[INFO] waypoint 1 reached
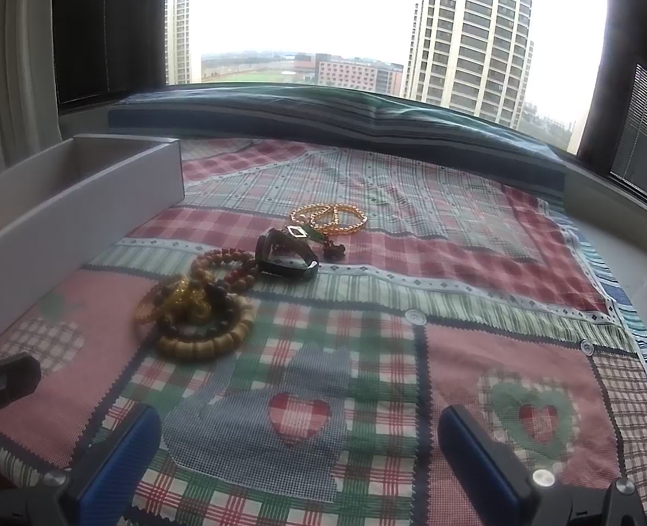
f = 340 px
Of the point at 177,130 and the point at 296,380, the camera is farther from the point at 177,130.
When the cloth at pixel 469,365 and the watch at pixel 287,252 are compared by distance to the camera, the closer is the cloth.
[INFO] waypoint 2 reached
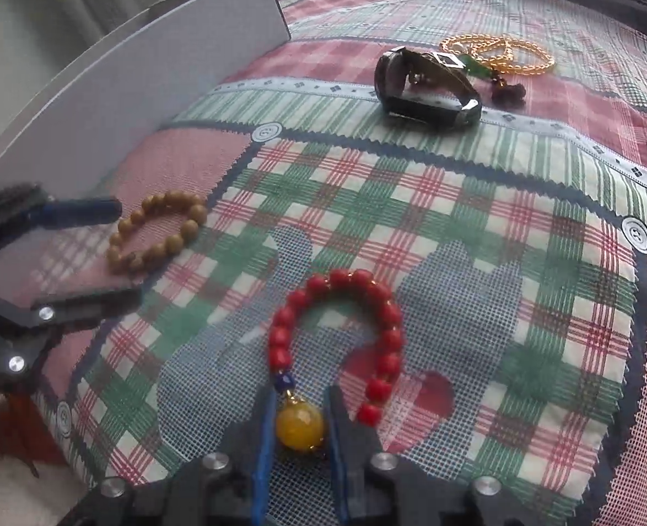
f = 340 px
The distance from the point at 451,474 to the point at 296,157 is 7.4 inches.
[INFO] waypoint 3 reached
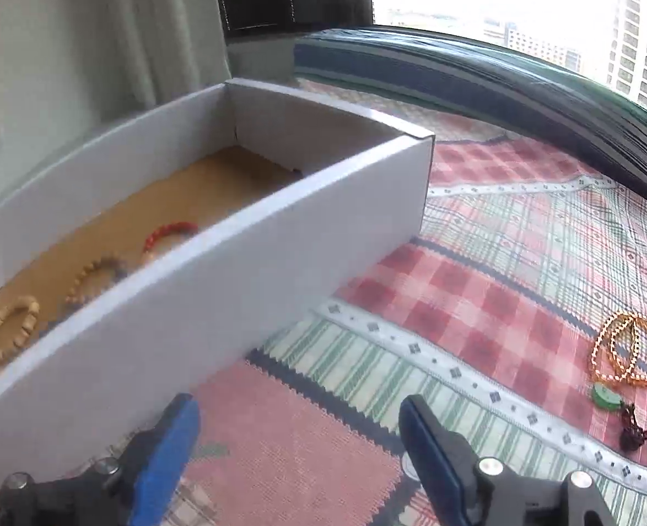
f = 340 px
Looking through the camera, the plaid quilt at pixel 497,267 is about 10.6 inches away.
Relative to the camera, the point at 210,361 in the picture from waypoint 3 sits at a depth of 8.0 inches.
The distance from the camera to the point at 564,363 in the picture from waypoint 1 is 11.8 inches.
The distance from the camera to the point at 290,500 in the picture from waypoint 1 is 7.0 inches.
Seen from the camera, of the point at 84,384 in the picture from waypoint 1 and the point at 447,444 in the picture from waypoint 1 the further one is the point at 84,384 in the picture from waypoint 1.
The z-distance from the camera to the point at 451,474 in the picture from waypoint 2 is 3.8 inches.
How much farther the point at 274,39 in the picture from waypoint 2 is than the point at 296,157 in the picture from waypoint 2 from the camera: 4.5 inches.
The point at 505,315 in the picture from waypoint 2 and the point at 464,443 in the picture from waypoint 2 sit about 2.1 inches from each other.
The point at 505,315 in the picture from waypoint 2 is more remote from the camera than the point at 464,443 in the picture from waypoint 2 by 0.8 inches.
